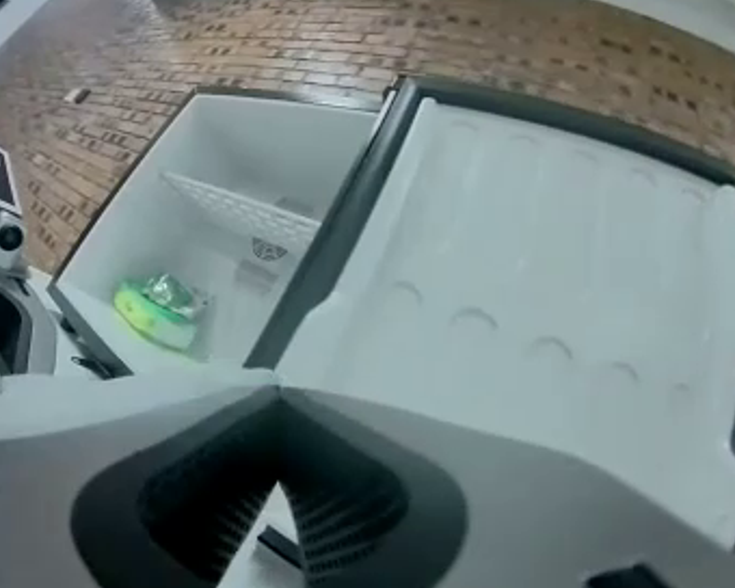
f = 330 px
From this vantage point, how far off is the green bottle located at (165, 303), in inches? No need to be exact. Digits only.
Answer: 18
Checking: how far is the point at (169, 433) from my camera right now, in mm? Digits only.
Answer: 74
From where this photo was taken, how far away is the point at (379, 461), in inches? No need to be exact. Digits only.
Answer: 3
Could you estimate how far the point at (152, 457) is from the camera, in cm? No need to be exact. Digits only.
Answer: 6
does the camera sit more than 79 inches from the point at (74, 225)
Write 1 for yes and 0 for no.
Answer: 0
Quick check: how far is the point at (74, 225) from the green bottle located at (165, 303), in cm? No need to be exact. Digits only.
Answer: 85
